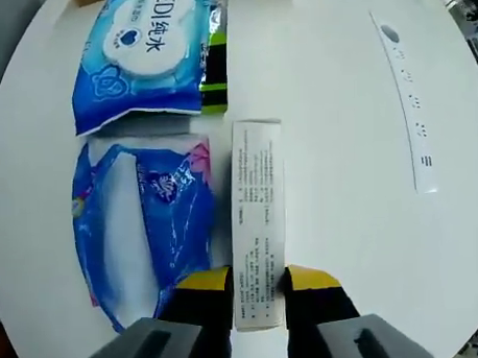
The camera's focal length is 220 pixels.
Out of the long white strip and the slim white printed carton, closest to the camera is the slim white printed carton.
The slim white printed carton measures 27 millimetres across.
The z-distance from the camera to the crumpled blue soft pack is 100 millimetres.
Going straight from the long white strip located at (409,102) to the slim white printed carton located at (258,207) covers 263 millimetres.
